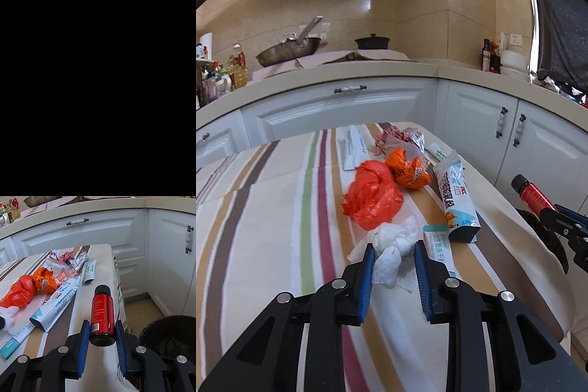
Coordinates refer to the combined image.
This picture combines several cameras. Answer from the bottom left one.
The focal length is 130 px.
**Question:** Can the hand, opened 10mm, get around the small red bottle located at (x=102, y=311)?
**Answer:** no

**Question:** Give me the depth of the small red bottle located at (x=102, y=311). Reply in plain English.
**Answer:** 126mm or so.

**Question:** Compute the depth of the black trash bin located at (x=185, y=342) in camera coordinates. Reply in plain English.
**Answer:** Somewhere near 369mm.

